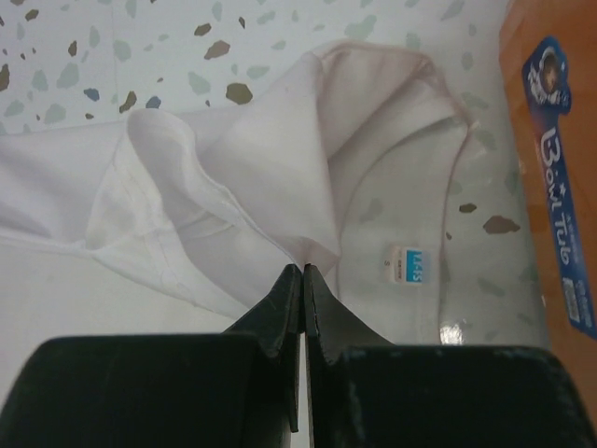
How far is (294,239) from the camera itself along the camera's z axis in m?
0.19

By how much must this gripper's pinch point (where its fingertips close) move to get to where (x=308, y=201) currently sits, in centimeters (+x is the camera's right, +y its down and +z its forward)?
(0.3, -3.3, 4.4)

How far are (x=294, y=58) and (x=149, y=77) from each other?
115 mm

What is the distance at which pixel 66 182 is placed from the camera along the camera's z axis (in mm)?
262

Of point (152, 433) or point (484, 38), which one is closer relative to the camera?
point (152, 433)

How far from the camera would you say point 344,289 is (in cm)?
25.0

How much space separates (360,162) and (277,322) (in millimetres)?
180

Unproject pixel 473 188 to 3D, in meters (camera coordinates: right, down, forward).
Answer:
(0.107, -0.027, 0.233)

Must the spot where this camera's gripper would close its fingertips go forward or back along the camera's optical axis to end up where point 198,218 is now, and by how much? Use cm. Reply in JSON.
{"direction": "forward", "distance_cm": 5.5}

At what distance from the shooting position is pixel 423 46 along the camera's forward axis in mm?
240

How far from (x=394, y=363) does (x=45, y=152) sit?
0.33 m

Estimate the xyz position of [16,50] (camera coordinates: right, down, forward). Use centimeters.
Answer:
(-24.6, -15.2, 30.8)

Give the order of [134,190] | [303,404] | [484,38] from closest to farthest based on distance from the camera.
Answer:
[303,404]
[134,190]
[484,38]

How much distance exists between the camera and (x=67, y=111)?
0.30 meters

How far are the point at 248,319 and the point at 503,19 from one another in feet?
0.83

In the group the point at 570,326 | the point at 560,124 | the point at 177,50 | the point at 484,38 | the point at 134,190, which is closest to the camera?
the point at 560,124

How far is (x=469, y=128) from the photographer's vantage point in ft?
0.77

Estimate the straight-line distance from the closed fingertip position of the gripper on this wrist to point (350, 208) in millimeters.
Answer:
110

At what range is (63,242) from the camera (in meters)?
0.25

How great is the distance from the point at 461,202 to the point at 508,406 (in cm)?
22.4

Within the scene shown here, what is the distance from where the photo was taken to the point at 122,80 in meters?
0.29

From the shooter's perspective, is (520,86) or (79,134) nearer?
(520,86)

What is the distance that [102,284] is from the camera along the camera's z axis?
0.950ft

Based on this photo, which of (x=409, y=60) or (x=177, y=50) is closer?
(x=409, y=60)

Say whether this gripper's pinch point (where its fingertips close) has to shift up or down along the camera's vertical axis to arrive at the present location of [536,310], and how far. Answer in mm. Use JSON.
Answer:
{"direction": "down", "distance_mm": 32}

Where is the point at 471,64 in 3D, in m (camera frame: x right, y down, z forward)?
(0.106, -0.106, 0.234)

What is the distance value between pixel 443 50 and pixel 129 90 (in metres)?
0.23
